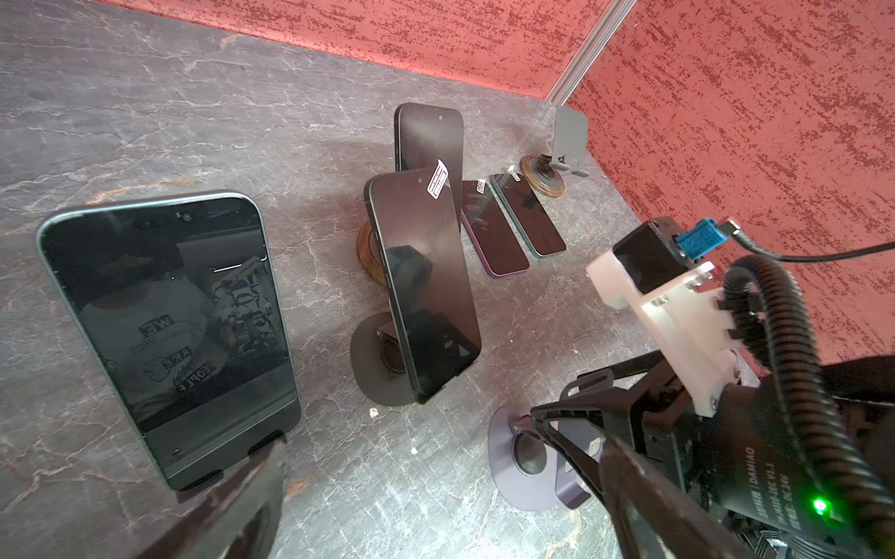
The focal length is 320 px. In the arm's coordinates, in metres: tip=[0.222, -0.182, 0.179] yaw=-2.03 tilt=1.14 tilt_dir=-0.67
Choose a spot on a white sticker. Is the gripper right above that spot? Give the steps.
White sticker: pixel (439, 177)
Where the gripper would land: (342, 497)
Offset right in the picture: about 0.017 m
Offset up in the picture: about 0.178 m
Picture right, in the arm's axes = (cos(yaw), sin(yaw)) = (cos(-2.03), sin(-2.03)) = (-0.443, -0.896)
Picture up, in the arm's axes = (-sin(yaw), cos(yaw)) = (0.896, -0.443)
Move = offset right * picture right + offset up * picture up = 0.017 * (-0.443, -0.896) + 0.178 * (0.896, -0.443) = (0.152, -0.094) m
Target = tip + move = (0.222, -0.182) + (0.152, -0.094) = (0.374, -0.276) m
Distance to move = sqrt(0.152^2 + (-0.094)^2) = 0.179 m
Lined up (within 0.02 m)? 0.179 >= 0.02, so no
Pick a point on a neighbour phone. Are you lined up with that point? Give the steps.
Neighbour phone: pixel (163, 274)
Where the gripper would land: (342, 497)
Offset right in the picture: about -0.107 m
Offset up in the picture: about 0.067 m
Picture right, in the arm's axes = (cos(yaw), sin(yaw)) = (cos(-2.03), sin(-2.03)) = (-0.443, -0.896)
Picture up, in the arm's axes = (-sin(yaw), cos(yaw)) = (0.896, -0.443)
Move = offset right * picture right + offset up * picture up = -0.107 * (-0.443, -0.896) + 0.067 * (0.896, -0.443) = (0.107, 0.066) m
Target = tip + move = (0.222, -0.182) + (0.107, 0.066) = (0.329, -0.116) m
Distance to move = sqrt(0.107^2 + 0.066^2) = 0.126 m
Lined up (within 0.02 m)? 0.126 >= 0.02, so no
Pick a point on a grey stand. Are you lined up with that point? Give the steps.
Grey stand: pixel (383, 385)
Where the gripper would land: (342, 497)
Offset right in the picture: about 0.022 m
Offset up in the picture: about 0.075 m
Picture right, in the arm's axes = (cos(yaw), sin(yaw)) = (cos(-2.03), sin(-2.03)) = (-0.443, -0.896)
Picture up, in the arm's axes = (-sin(yaw), cos(yaw)) = (0.896, -0.443)
Move = offset right * picture right + offset up * picture up = 0.022 * (-0.443, -0.896) + 0.075 * (0.896, -0.443) = (0.057, -0.053) m
Target = tip + move = (0.222, -0.182) + (0.057, -0.053) = (0.279, -0.235) m
Distance to move = sqrt(0.057^2 + (-0.053)^2) = 0.078 m
Lined up (within 0.02 m)? 0.078 >= 0.02, so no
